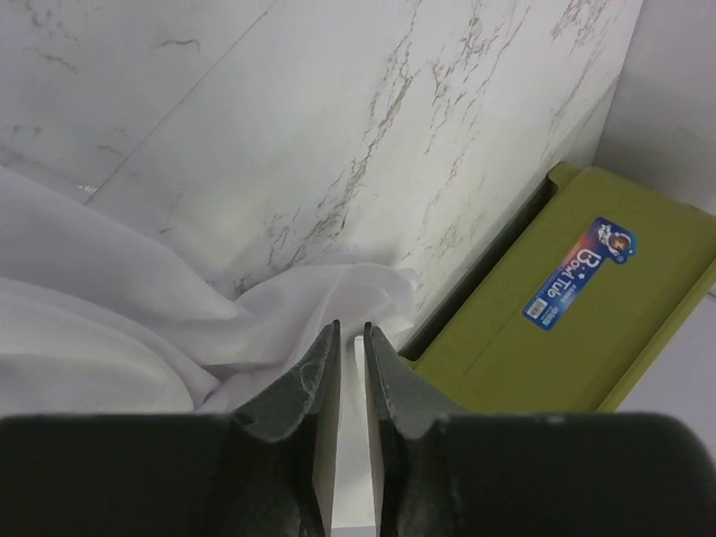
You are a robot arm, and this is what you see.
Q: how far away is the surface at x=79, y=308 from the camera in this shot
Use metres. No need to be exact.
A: 0.11 m
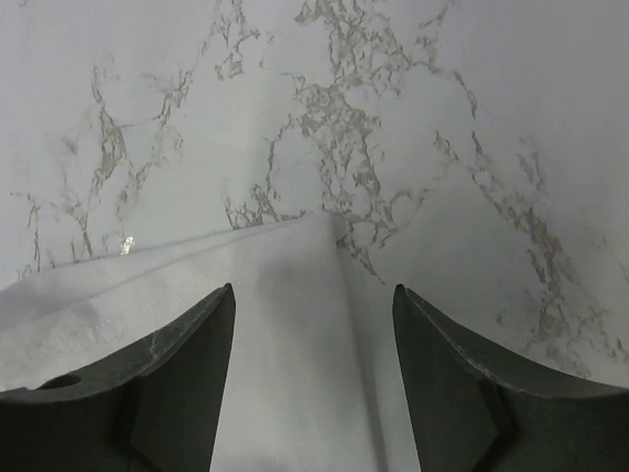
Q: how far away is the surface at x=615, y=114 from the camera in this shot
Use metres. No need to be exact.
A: 0.13 m
